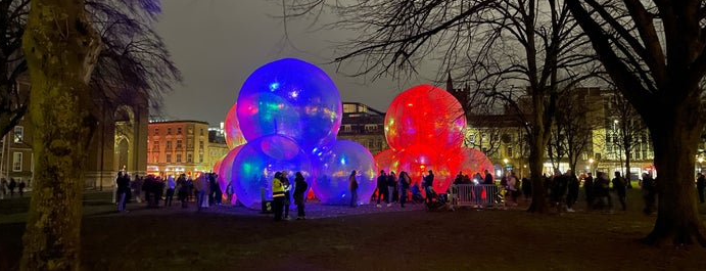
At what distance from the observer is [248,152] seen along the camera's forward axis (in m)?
17.7

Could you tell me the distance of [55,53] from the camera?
18.3ft

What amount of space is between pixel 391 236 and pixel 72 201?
283 inches

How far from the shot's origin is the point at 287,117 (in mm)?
18682

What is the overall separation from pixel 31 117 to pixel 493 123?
20307 mm

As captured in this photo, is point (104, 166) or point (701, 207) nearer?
point (701, 207)

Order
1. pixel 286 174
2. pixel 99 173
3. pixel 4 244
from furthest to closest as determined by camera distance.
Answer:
1. pixel 99 173
2. pixel 286 174
3. pixel 4 244

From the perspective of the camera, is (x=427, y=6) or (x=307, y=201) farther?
(x=307, y=201)

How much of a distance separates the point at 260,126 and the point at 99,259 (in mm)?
10609

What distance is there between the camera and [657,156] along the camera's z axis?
998 cm

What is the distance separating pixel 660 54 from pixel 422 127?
14551 millimetres

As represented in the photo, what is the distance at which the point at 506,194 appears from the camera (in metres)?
27.1

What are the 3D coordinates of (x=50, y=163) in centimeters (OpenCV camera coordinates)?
(-331, 30, 553)

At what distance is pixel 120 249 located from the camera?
9681 mm

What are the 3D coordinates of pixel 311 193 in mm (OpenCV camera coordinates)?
(-1979, 2755, 23890)

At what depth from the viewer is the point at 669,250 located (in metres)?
9.15

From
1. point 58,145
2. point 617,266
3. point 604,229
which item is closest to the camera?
point 58,145

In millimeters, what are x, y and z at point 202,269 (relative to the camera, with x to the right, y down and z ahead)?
(-2288, 2040, 7693)

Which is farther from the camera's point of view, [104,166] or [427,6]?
[104,166]

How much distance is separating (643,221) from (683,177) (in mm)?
6425

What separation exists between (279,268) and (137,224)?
28.3 ft

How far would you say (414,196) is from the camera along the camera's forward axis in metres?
22.6

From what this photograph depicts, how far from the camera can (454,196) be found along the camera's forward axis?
20932 mm
